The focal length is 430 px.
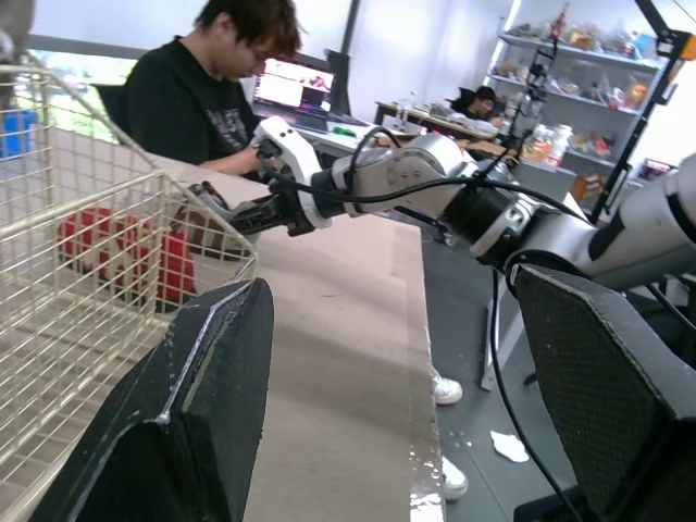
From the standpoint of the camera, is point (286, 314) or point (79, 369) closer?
point (79, 369)

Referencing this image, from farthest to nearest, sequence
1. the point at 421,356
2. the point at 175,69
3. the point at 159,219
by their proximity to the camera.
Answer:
the point at 175,69 > the point at 421,356 > the point at 159,219

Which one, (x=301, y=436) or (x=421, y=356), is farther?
(x=421, y=356)

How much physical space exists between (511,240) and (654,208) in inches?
3.89

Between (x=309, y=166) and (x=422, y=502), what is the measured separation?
0.294 metres

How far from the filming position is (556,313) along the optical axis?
82mm

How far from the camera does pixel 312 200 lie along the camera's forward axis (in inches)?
16.23

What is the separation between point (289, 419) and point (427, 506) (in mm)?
104

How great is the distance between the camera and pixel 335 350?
1.249ft

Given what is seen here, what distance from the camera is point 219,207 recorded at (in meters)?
0.453

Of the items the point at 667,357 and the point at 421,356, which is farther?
the point at 421,356

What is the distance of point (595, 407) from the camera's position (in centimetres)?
6.9

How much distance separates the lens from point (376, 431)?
308mm

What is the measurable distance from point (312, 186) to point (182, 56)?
902 mm

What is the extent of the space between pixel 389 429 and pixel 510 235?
180 mm

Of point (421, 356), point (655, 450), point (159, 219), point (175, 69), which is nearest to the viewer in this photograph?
point (655, 450)

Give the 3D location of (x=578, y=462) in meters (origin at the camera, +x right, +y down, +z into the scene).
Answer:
(0.040, 0.036, 0.076)

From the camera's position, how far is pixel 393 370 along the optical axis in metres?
0.373

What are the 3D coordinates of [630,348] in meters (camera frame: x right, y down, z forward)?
(0.041, 0.013, 0.064)

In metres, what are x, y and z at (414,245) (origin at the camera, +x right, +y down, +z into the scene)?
(0.097, -0.022, 0.653)

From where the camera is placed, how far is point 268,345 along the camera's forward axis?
9.5 cm

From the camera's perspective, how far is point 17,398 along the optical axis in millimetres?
253
